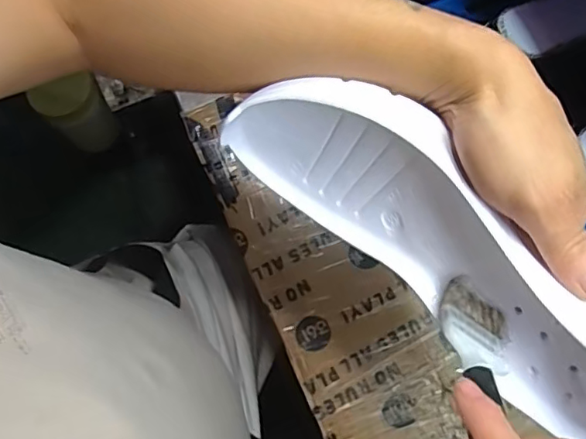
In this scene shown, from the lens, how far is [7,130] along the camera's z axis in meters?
1.110

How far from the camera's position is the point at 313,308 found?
0.558 metres

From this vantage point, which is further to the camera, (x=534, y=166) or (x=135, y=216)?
(x=135, y=216)

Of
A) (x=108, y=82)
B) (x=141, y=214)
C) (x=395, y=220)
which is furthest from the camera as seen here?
(x=141, y=214)

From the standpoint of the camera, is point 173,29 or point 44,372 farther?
point 173,29

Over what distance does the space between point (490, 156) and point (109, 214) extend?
44.53 inches

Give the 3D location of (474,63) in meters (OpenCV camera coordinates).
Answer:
(0.089, -0.076, 0.271)

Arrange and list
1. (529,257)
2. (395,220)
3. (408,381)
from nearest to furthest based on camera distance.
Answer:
(529,257), (395,220), (408,381)

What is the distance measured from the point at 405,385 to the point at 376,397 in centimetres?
3.0

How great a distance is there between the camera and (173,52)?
12.30 inches

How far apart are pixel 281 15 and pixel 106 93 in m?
0.409

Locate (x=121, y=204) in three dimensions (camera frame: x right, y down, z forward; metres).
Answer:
(-0.390, -0.034, 1.272)

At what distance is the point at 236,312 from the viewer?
25.73 inches

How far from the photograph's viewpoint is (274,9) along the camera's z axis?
0.296 metres

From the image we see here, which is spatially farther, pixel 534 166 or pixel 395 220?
pixel 395 220

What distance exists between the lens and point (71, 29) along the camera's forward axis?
297 millimetres

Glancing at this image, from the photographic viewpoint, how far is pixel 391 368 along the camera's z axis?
547 mm

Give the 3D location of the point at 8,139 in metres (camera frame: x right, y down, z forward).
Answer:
(-0.581, -0.163, 1.127)

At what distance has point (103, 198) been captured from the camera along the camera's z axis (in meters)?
1.263

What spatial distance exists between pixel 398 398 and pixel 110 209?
36.03 inches

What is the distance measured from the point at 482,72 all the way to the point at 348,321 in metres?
0.335

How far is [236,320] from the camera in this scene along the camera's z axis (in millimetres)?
651

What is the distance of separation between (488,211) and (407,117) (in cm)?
6.5
